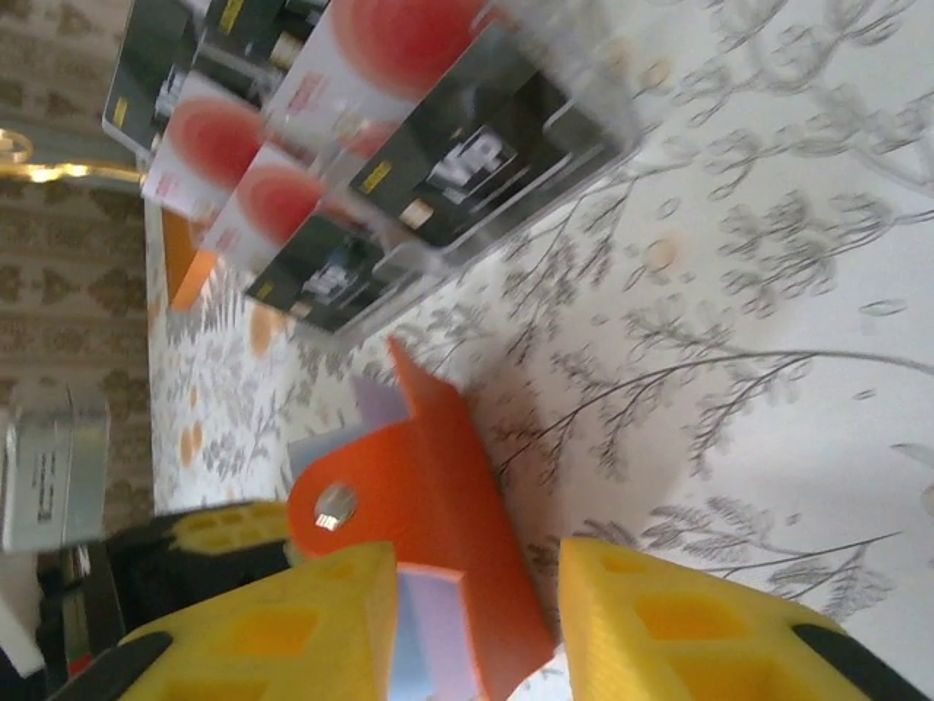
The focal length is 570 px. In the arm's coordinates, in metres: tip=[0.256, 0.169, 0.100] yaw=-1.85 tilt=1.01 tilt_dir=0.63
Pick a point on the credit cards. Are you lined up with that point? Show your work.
Credit cards: at (438, 161)
Spot straight below the gripper: (737, 505)
Gap right in the picture ≈ -0.075 m
Gap up in the picture ≈ 0.111 m
Picture right, in the arm's axes = (cos(yaw), sin(yaw)) = (cos(-1.85), sin(-1.85)) = (-0.276, -0.961)
Picture up, in the arm's axes = (-sin(yaw), cos(yaw)) = (0.961, -0.276)
Move = gap right * picture right + gap up * picture up = -0.075 * (-0.276, -0.961) + 0.111 * (0.961, -0.276) = (0.127, 0.041) m
Goal = tip + move = (0.256, 0.169) + (0.127, 0.041) = (0.383, 0.210) m
Distance to move = sqrt(0.127^2 + 0.041^2) = 0.133 m
Lined up (within 0.02 m)? 0.133 >= 0.02, so no
